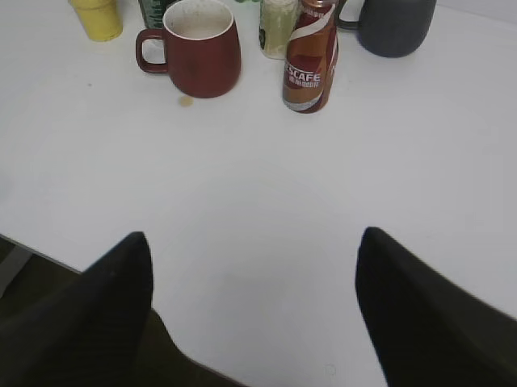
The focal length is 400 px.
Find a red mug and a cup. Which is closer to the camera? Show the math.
Red mug: pixel (198, 72), depth ≈ 44.1 cm
Cup: pixel (392, 27), depth ≈ 48.6 cm
Depths: 44.1 < 48.6
Closer: red mug
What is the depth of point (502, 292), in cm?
34.9
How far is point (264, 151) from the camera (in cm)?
43.5
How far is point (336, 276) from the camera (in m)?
0.36
